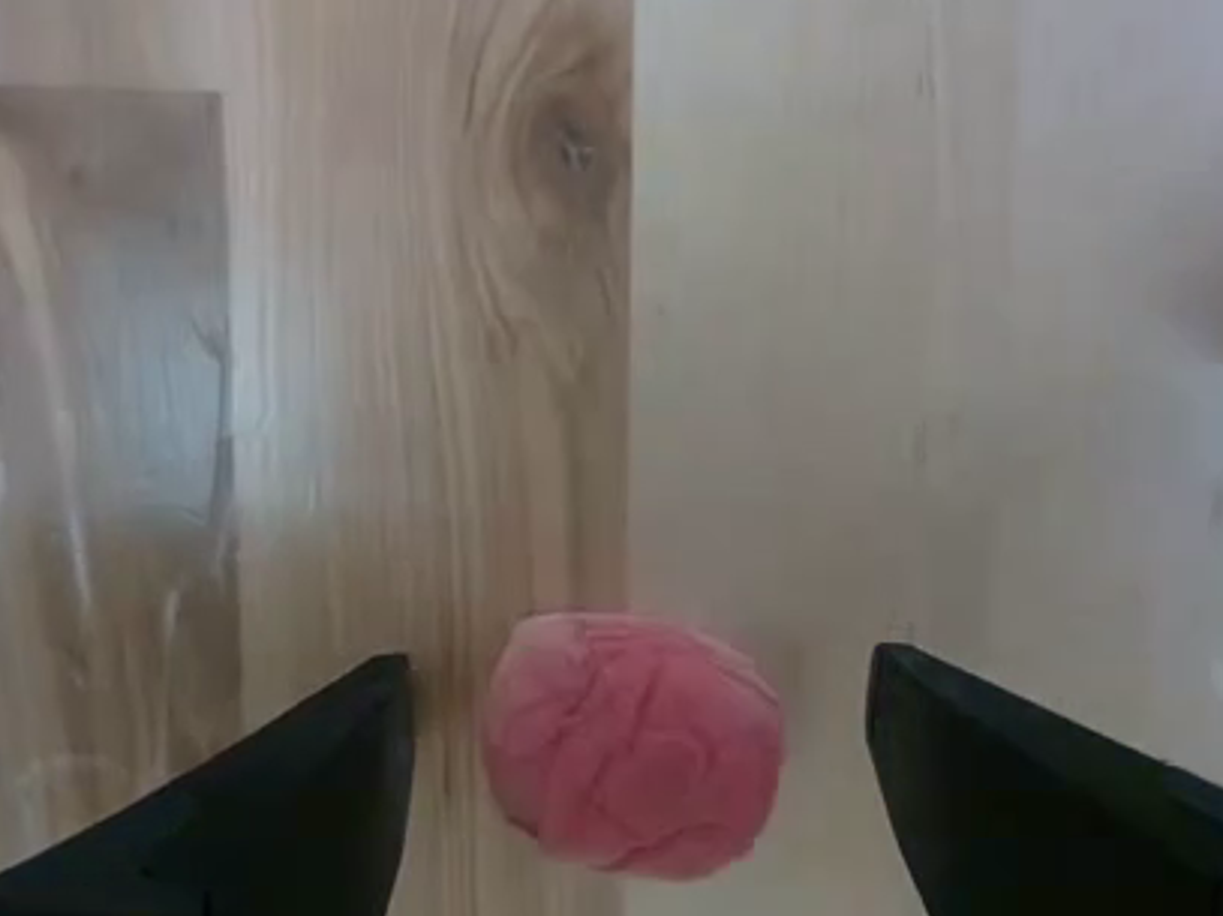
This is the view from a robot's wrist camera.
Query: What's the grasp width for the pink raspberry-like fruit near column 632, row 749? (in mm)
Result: About 30 mm.
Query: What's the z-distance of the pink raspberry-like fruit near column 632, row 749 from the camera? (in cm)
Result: About 9.4 cm.
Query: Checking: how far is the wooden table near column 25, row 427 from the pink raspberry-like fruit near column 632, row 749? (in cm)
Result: About 7.3 cm.
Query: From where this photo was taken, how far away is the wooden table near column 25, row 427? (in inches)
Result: About 4.1 in.
